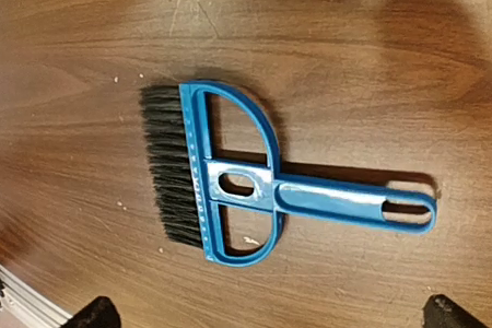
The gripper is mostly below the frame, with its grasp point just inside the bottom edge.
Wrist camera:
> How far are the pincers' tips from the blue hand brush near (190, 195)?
roughly 12.7cm
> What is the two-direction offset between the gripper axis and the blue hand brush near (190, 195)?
4.5cm left, then 3.3cm down
